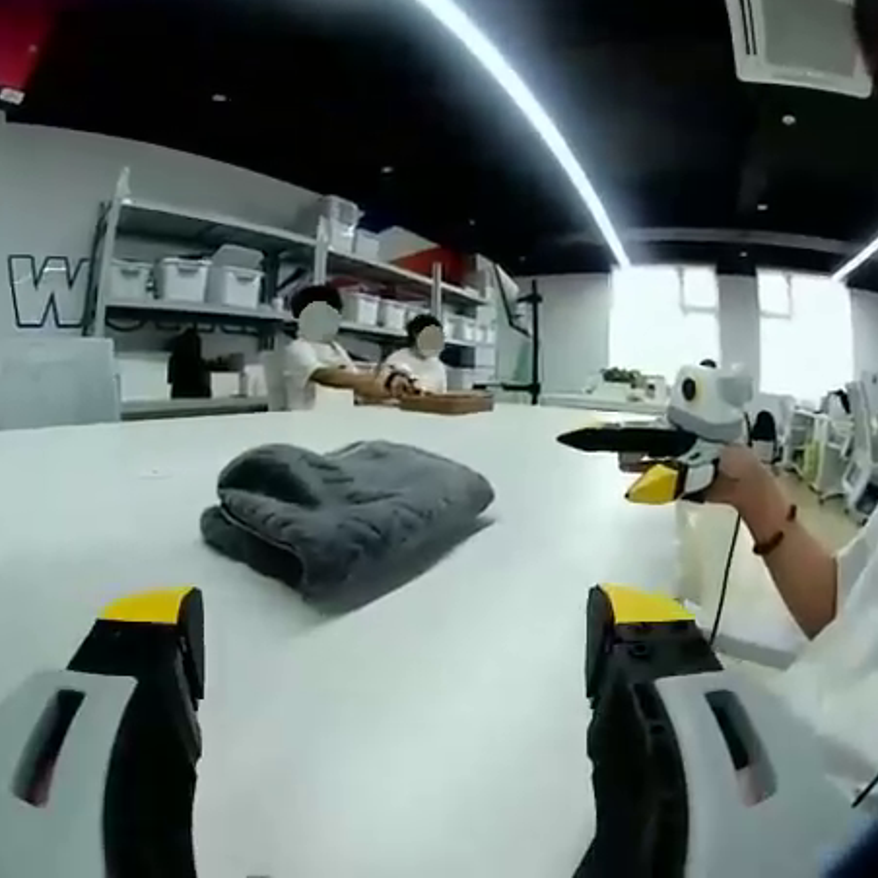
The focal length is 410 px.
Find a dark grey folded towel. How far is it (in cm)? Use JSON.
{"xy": [356, 500], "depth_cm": 31.9}
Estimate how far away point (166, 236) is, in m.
2.274
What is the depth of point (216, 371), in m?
2.638
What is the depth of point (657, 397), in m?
3.161
